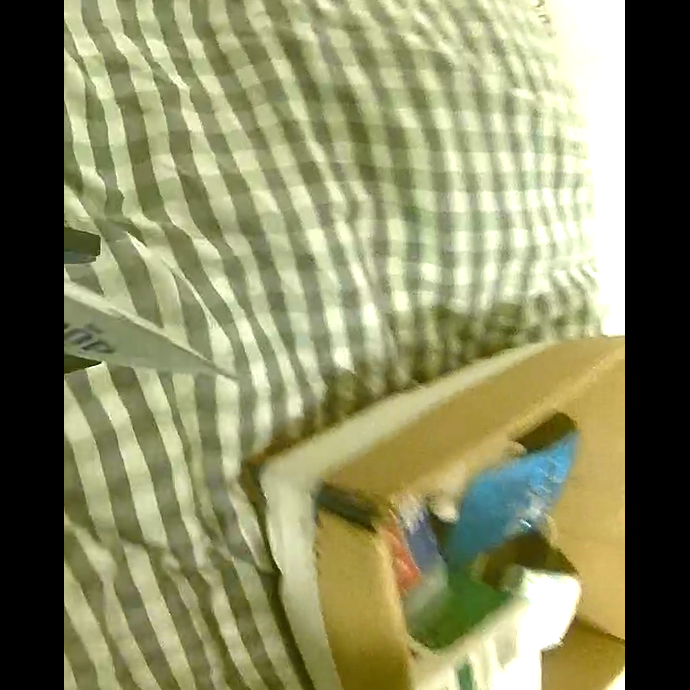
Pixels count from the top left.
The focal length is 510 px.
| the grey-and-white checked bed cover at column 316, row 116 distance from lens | 20.0 centimetres |
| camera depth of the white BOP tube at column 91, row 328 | 8.0 centimetres |
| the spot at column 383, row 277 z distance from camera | 22.2 centimetres |
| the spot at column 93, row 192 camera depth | 14.4 centimetres |
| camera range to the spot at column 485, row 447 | 16.8 centimetres |
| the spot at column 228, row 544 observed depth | 19.2 centimetres |
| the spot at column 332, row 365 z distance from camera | 21.2 centimetres |
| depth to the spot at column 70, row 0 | 13.1 centimetres |
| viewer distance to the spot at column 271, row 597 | 20.4 centimetres |
